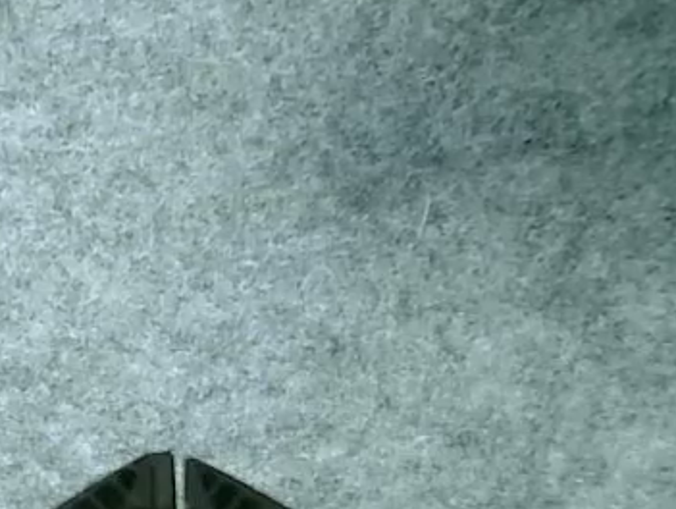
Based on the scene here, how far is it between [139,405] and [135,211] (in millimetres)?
45

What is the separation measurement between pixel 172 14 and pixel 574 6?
7.5 cm

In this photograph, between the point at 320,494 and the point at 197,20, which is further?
the point at 320,494

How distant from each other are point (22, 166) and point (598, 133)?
0.12m

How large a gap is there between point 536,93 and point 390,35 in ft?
0.10

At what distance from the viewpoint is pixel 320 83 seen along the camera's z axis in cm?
17.5

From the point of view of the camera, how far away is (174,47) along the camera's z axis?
0.17 m

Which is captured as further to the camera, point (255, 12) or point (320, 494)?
point (320, 494)

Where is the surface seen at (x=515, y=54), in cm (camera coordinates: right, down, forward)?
(3.3, -3.7, 17.4)

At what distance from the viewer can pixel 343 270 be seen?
0.18m

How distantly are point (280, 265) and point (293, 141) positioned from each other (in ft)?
0.08

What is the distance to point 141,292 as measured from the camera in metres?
0.19

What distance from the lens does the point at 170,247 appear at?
183mm

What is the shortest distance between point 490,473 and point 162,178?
96mm

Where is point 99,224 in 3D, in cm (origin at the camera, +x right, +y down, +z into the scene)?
(-5.1, -0.7, 18.2)

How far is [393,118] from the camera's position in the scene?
176 mm

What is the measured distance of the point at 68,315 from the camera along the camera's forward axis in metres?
0.19

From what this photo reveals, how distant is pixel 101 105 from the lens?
0.18 m

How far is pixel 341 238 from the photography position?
18.2cm

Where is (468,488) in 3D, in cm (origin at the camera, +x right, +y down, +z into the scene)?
(2.9, 5.2, 19.6)
